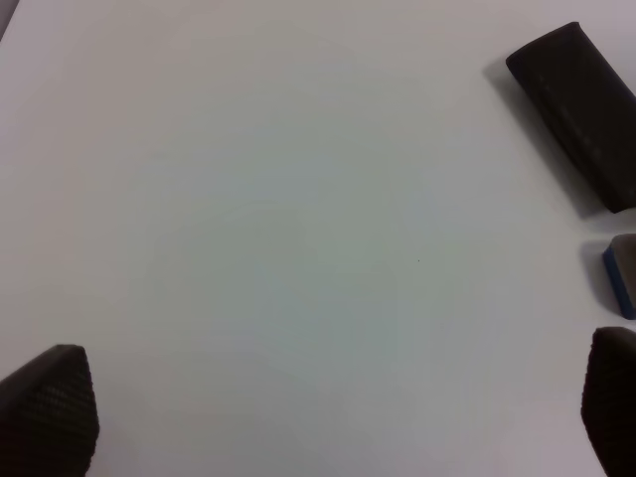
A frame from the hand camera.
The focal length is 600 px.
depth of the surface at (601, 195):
0.43 metres
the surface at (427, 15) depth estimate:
0.56 metres
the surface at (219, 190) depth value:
0.44 metres
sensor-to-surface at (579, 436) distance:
0.36 metres
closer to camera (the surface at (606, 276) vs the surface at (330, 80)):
the surface at (606, 276)
